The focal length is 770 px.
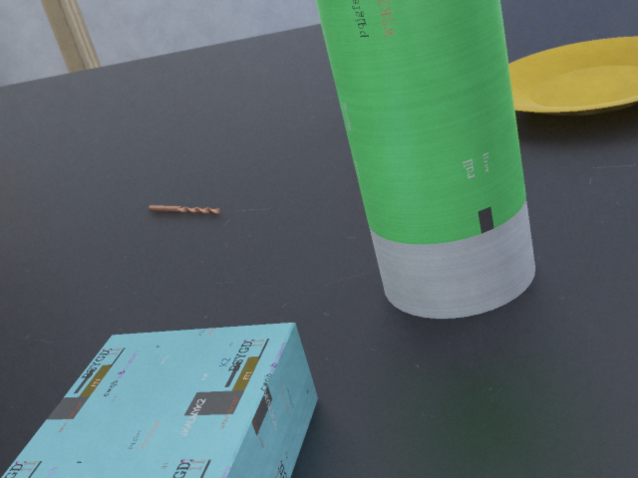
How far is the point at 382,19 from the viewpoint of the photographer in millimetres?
296

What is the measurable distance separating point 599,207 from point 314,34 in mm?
654

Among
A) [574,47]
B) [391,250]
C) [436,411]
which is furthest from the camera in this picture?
[574,47]

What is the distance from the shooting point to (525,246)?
1.171ft

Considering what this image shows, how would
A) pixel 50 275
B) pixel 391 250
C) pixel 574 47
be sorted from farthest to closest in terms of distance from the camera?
pixel 574 47
pixel 50 275
pixel 391 250

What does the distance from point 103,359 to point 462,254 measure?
16.0cm

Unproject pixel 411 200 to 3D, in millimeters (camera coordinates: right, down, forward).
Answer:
(40, -17, 332)

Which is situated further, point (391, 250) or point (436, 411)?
point (391, 250)

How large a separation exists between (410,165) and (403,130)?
0.02m

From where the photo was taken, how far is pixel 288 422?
29.2 cm

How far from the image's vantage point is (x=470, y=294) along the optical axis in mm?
349

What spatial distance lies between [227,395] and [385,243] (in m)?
0.12

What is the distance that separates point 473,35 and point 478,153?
0.161 ft

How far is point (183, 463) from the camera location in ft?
0.81

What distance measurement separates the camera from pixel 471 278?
0.34m

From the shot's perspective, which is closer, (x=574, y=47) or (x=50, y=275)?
(x=50, y=275)

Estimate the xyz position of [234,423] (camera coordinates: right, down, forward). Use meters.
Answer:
(-0.028, 0.063, 0.260)

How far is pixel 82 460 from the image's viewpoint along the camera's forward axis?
10.32 inches

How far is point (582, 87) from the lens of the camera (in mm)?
574

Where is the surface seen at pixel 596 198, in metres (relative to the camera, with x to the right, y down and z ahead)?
(0.154, -0.022, 0.424)

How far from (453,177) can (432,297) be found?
61 mm

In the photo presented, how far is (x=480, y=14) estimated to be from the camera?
0.993 feet
